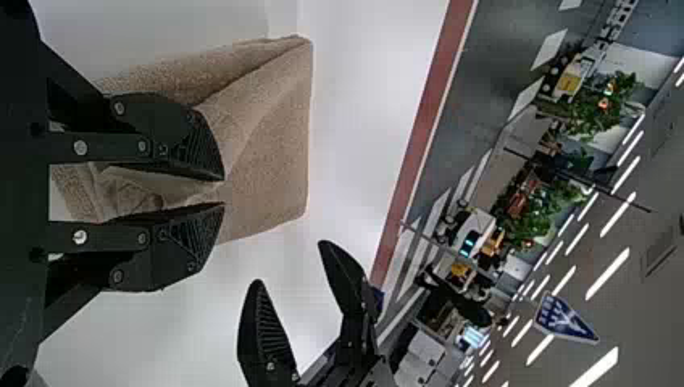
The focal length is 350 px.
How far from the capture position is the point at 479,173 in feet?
20.215

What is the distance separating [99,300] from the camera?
0.291 m

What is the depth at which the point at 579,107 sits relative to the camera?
753.1cm

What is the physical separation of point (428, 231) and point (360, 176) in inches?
184.80

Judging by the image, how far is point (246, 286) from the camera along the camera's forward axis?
0.459 m

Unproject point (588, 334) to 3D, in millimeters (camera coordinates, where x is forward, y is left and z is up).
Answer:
(2906, -2066, -1201)

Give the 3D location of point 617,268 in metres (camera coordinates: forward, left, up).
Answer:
(5.472, -4.350, -1.213)

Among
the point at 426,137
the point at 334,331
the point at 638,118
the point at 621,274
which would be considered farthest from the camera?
the point at 638,118

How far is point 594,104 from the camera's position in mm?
7429

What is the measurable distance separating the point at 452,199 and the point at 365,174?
5.028 metres

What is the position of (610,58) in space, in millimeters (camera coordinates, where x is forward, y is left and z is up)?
(9066, -7039, 3496)

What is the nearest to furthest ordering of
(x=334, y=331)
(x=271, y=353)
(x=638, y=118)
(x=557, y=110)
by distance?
(x=271, y=353), (x=334, y=331), (x=557, y=110), (x=638, y=118)

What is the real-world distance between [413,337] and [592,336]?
5928mm

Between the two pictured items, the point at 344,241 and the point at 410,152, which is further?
the point at 410,152

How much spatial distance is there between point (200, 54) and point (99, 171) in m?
0.107

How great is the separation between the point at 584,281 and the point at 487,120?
4.025 m

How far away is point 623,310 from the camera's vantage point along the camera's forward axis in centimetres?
449.5

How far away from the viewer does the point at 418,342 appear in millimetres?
8284

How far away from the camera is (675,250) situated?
418.9cm

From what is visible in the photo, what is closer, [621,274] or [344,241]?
[344,241]

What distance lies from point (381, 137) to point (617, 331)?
213.33 inches

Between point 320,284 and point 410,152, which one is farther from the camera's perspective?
point 410,152

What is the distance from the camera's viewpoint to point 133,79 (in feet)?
0.722
